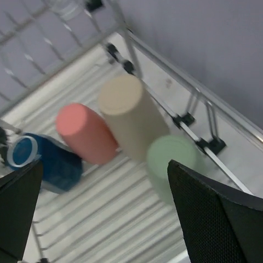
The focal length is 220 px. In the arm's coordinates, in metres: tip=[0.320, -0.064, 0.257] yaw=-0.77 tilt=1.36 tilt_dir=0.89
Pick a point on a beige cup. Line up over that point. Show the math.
Beige cup: at (131, 115)
Spot straight below the gripper: (163, 208)
Offset right in the image ≈ -0.001 m
Offset up in the image ≈ 0.086 m
Image right, in the arm's axes = (cos(yaw), sin(yaw)) = (cos(-0.77), sin(-0.77)) = (0.718, -0.696)
Image up, in the arm's axes = (-sin(yaw), cos(yaw)) = (0.696, 0.718)
Move = offset right × image right + offset up × image up = -0.001 × (0.718, -0.696) + 0.086 × (0.696, 0.718) = (0.059, 0.062) m
New position = tip + move = (0.320, -0.064) + (0.059, 0.062) = (0.379, -0.002) m
Distance to move = √(0.059² + 0.062²) = 0.086 m
Lined up before the move (within 0.02 m)? 0.086 ≥ 0.02, so no
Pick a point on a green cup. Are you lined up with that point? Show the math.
Green cup: at (166, 149)
Spot straight below the gripper: (163, 208)
Offset right in the image ≈ 0.033 m
Offset up in the image ≈ 0.039 m
Image right, in the arm's axes = (cos(yaw), sin(yaw)) = (cos(-0.77), sin(-0.77)) = (0.718, -0.696)
Image up, in the arm's axes = (-sin(yaw), cos(yaw)) = (0.696, 0.718)
Move = offset right × image right + offset up × image up = 0.033 × (0.718, -0.696) + 0.039 × (0.696, 0.718) = (0.051, 0.005) m
New position = tip + move = (0.320, -0.064) + (0.051, 0.005) = (0.371, -0.059) m
Distance to move = √(0.051² + 0.005²) = 0.051 m
Lined up (within 0.02 m)? 0.051 ≥ 0.02, so no
